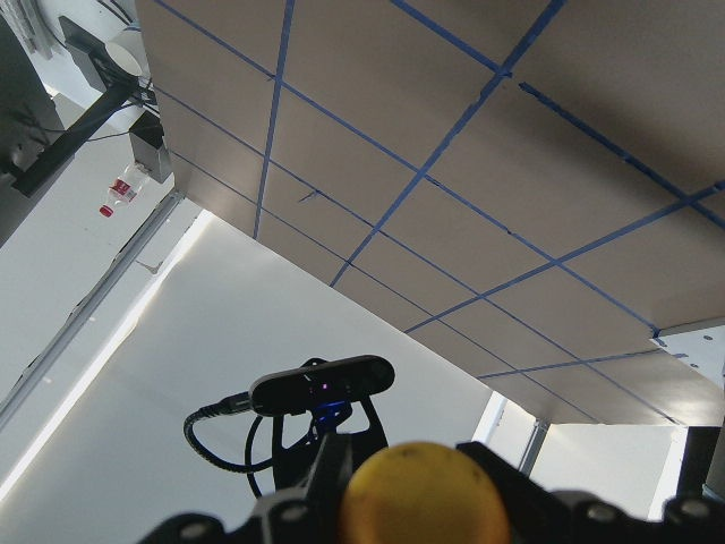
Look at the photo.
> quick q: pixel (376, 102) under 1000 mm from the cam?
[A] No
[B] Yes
B
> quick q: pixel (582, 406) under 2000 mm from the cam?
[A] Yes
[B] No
A
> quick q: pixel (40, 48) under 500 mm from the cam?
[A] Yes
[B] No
B
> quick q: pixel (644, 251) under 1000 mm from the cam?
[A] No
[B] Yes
B
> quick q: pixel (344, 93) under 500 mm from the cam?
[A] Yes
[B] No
B
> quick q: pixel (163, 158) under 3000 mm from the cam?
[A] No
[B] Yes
B
